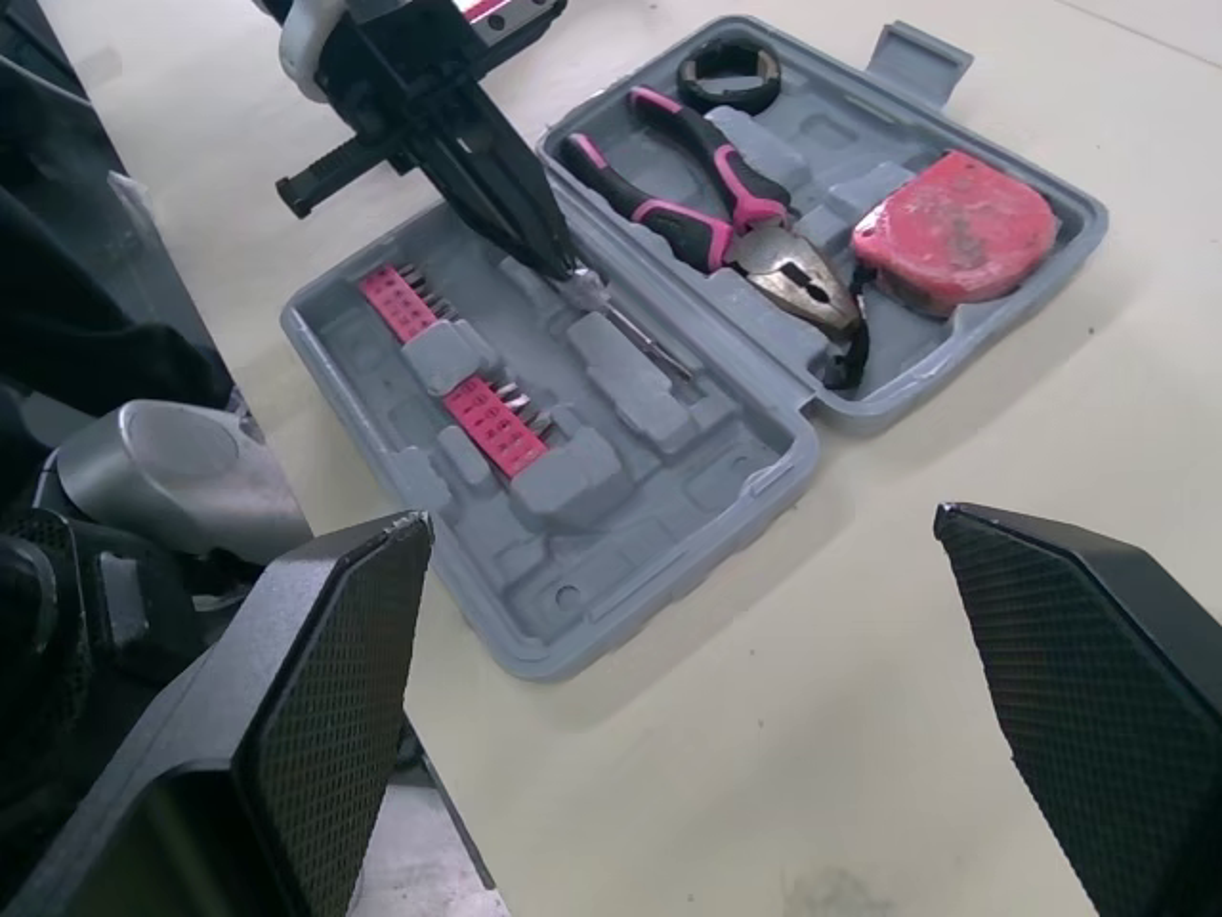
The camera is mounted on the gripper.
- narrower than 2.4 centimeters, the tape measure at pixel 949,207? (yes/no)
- No.
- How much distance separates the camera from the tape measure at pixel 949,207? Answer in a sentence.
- From the lens, the tape measure at pixel 949,207 is about 0.263 meters away.
